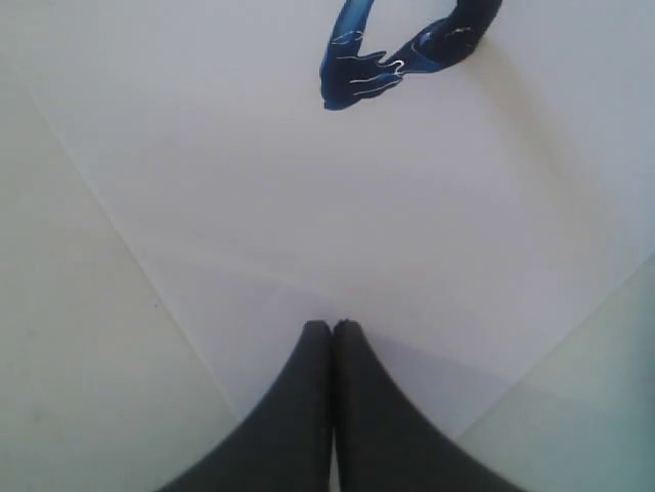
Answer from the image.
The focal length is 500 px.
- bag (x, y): not in the image
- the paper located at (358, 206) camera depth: 159 mm
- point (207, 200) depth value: 151 mm
